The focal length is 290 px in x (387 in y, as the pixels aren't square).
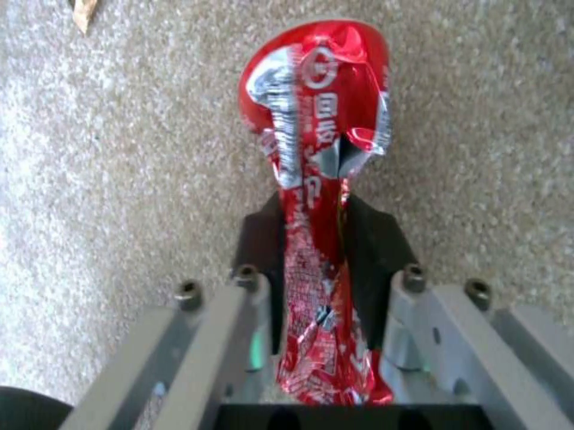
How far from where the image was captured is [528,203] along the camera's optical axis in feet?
0.36

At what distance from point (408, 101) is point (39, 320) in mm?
334

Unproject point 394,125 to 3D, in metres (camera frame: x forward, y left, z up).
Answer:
(0.127, -0.047, 0.029)

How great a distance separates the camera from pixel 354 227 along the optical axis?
10.9 cm

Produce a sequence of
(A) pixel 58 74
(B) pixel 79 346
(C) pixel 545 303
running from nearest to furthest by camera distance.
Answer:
(C) pixel 545 303 < (A) pixel 58 74 < (B) pixel 79 346

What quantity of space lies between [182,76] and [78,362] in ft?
0.72

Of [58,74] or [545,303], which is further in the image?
[58,74]

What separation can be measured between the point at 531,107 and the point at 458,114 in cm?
2.4

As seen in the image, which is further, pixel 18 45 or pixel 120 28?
pixel 18 45

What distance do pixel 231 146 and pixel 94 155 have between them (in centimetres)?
11.0

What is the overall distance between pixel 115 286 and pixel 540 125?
0.827ft

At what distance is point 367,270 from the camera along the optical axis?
0.315 feet

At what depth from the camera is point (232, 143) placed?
6.02 inches

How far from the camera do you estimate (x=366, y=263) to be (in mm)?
96

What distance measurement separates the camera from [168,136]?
0.553ft

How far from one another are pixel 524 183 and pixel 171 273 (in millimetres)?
185

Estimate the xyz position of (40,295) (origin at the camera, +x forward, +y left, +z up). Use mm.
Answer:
(257, 220, -54)

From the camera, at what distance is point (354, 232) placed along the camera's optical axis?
10.8cm

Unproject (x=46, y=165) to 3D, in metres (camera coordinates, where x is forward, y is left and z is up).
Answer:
(0.219, 0.183, 0.028)

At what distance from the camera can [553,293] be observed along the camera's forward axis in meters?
0.11

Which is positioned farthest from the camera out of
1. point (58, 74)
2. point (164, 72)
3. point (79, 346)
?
point (79, 346)

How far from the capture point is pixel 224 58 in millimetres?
148

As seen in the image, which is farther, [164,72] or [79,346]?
[79,346]
